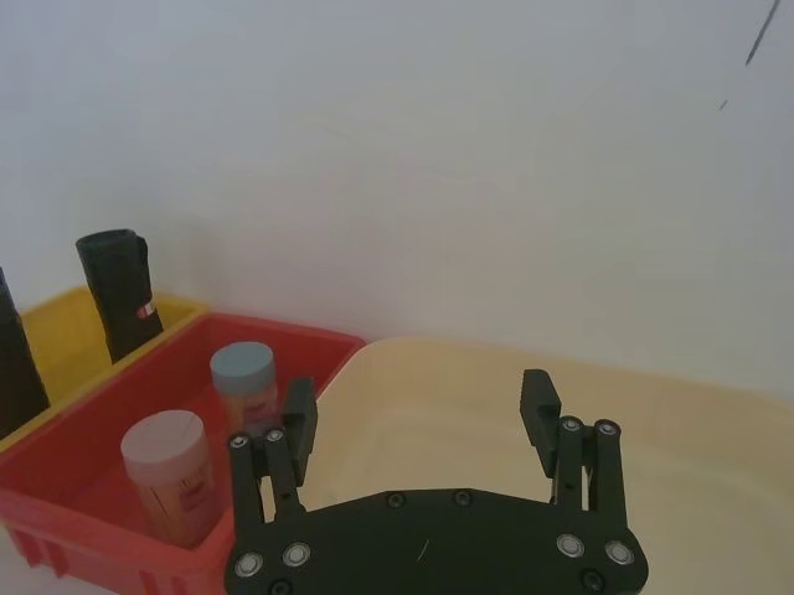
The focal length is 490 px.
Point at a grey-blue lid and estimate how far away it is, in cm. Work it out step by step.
Pixel: (241, 366)
Endpoints: (211, 374), (274, 363)
Apparent size = √((274 - 211)² + (374 - 363)²) = 64 px
Actual size ≈ 4.7 cm
Depth = focal length · actual size / apparent size = 490 · 4.7 / 64 = 36.0 cm
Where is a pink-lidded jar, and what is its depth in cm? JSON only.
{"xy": [166, 446], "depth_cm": 30.1}
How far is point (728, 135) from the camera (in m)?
0.302
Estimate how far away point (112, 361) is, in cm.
45.4
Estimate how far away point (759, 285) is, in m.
0.331
